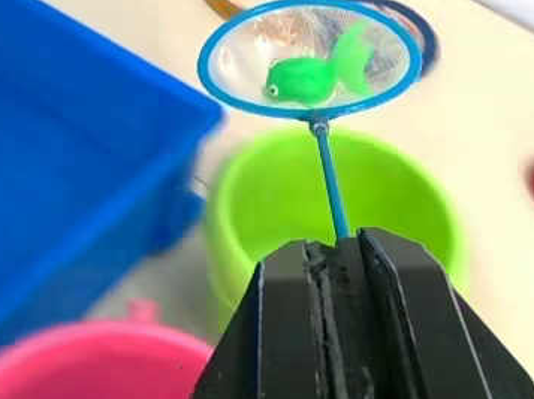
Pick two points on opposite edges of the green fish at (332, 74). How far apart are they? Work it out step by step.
Physical size ≈ 3.6 cm
Opposite edges: (275, 101), (371, 56)
Size in the image = √((371 - 275)² + (101 - 56)²) = 106 px
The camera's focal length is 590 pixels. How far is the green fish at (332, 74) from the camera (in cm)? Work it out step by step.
Depth = focal length · physical size / size in the image = 590 · 3.6 / 106 = 20.0 cm
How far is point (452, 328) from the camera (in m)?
0.066
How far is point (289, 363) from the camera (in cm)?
6.1
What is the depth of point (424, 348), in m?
0.063
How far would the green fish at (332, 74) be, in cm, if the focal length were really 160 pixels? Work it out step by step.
Depth = focal length · physical size / size in the image = 160 · 3.6 / 106 = 5.4 cm
